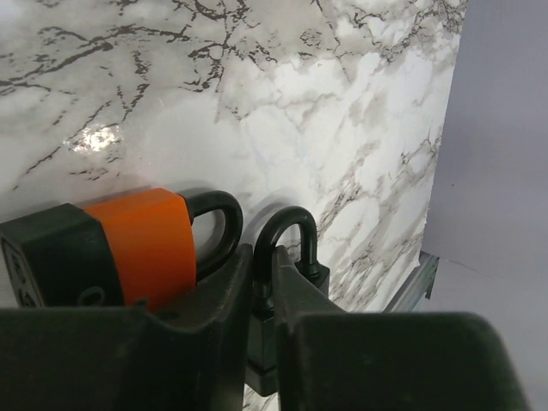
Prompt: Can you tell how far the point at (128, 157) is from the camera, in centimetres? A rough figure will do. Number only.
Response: 10

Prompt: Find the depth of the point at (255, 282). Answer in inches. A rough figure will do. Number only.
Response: 6

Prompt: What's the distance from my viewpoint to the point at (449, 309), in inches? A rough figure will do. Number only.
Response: 20

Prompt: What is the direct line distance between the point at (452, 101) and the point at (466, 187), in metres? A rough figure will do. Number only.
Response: 0.10

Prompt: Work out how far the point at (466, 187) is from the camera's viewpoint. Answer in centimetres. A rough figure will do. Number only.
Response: 38

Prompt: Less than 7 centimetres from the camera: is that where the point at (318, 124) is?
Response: nope

